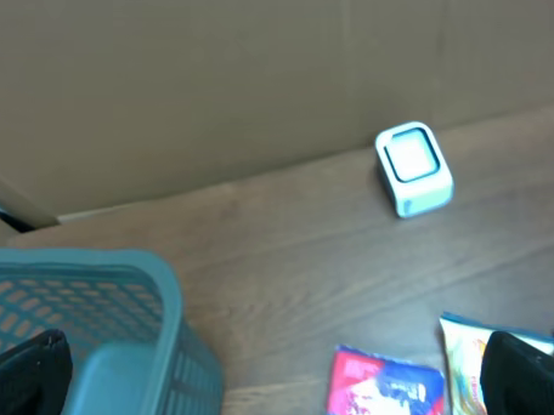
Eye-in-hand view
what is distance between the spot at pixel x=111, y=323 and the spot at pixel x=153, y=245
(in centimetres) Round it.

21 cm

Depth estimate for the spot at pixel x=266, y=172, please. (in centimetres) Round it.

77 cm

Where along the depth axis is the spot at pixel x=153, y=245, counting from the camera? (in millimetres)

732 mm

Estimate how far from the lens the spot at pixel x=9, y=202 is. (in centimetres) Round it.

80 cm

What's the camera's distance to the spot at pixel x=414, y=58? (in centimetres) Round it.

61 cm

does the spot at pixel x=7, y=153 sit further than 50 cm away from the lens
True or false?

true

